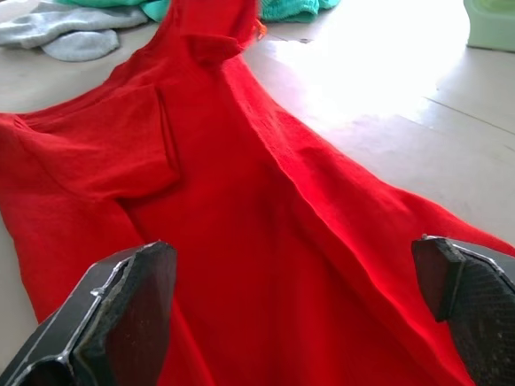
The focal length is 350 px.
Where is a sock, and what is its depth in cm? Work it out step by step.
Location: (79, 46)
Edge pixels: (44, 51), (118, 40)
Size in the image = √((118 - 44)² + (51 - 40)²) = 75 px
Actual size ≈ 7.7 cm
Distance from the camera = focal length × actual size / size in the image = 350 × 7.7 / 75 = 35.9 cm
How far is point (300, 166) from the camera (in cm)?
18.8
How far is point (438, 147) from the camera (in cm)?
22.7
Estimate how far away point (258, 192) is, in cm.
18.1
